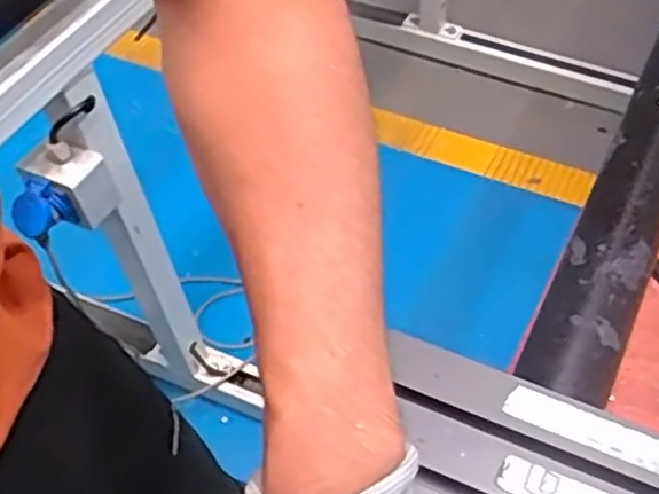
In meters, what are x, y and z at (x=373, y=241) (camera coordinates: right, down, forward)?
(0.019, -0.002, 0.335)

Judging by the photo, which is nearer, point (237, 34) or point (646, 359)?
point (237, 34)

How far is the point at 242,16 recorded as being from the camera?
32.2cm

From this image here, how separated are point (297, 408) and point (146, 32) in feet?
6.27

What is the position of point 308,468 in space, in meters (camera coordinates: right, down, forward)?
(-0.008, 0.086, 0.309)

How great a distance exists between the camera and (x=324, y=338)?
32.1cm

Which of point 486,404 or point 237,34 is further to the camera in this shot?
point 486,404

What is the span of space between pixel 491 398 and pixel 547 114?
5.154 feet

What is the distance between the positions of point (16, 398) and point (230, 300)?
3.750 feet

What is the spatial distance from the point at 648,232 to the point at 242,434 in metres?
0.95

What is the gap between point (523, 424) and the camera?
1.468 feet

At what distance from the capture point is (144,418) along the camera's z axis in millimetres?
624

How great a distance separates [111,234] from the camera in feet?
3.57

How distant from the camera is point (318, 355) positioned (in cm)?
31.8

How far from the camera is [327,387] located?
316mm

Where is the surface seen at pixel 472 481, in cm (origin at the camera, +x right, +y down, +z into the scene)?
(8.0, 13.1, 43.1)

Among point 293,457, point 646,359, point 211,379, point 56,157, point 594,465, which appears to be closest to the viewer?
point 293,457

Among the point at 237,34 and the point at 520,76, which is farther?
the point at 520,76

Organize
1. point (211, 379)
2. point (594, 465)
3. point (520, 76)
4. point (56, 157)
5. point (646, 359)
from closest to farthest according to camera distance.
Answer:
point (594, 465), point (646, 359), point (56, 157), point (211, 379), point (520, 76)

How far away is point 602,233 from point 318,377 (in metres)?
0.32

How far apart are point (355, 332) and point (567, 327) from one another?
22.9cm

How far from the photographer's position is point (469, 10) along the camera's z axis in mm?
2036

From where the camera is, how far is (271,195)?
1.075 feet
